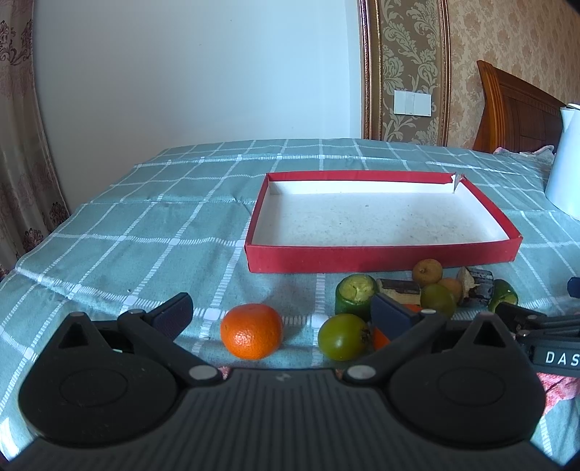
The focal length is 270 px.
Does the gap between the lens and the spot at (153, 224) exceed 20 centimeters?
yes
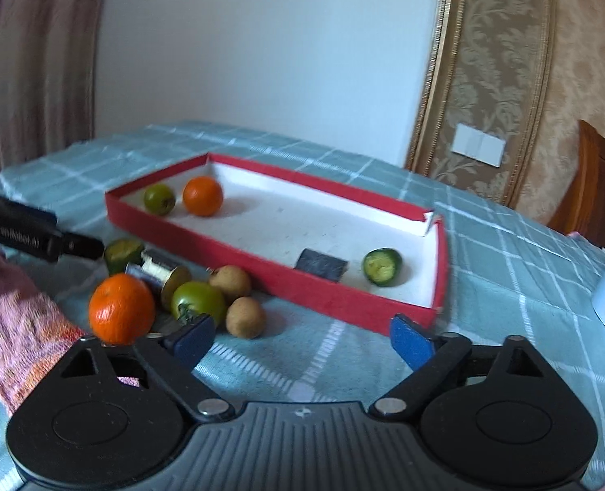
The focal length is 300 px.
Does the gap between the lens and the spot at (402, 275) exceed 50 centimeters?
no
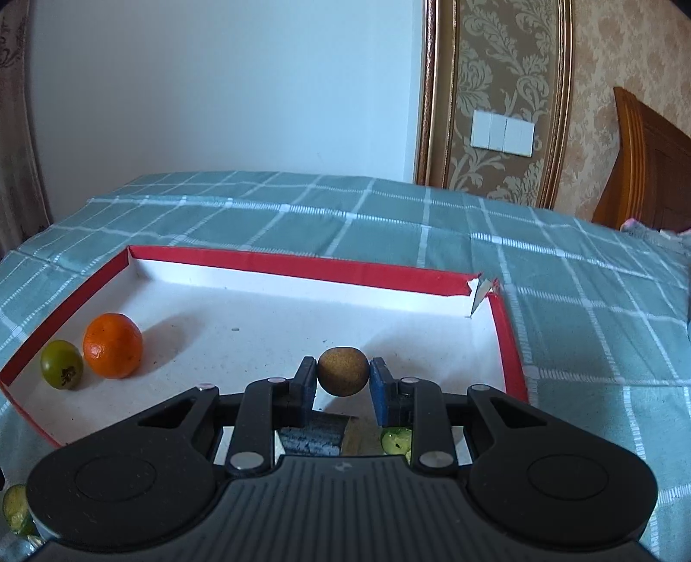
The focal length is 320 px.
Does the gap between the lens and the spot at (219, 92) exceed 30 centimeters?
yes
